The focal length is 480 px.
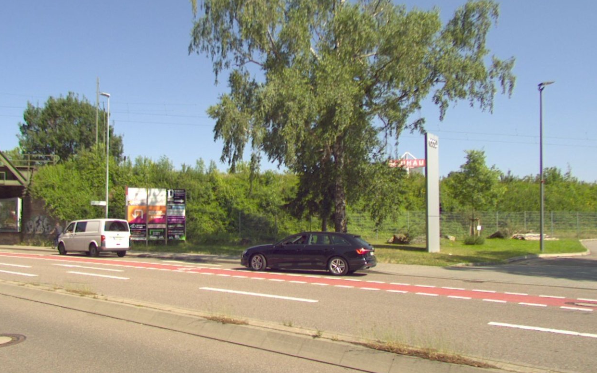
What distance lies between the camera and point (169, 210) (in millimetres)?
31364

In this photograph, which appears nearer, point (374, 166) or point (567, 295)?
point (567, 295)

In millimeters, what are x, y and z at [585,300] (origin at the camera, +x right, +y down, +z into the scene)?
(6121, 2414, 11329)

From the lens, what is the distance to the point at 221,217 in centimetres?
3758

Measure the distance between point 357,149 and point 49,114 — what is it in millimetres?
42910

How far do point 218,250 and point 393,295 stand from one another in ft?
58.8

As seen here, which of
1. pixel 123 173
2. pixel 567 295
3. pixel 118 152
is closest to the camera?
pixel 567 295

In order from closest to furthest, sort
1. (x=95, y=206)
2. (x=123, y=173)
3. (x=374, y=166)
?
(x=374, y=166), (x=95, y=206), (x=123, y=173)

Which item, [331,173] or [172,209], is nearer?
[331,173]

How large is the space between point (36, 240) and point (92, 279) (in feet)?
90.0

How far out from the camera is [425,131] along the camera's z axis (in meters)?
25.2

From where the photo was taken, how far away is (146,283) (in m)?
11.8

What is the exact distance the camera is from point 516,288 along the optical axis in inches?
540

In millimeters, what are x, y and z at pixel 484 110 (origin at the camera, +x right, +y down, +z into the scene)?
(9548, -3829, 27136)

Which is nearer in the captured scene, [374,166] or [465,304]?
[465,304]

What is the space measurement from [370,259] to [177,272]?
254 inches

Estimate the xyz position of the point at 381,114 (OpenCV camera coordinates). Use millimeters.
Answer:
(3980, -3428, 24678)

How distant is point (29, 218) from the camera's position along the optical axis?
36525 mm

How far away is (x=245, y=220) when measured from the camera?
38423mm

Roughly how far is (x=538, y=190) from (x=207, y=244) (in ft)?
126

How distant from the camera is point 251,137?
22.0m

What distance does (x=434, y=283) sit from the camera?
14349 millimetres

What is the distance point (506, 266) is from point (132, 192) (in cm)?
2185
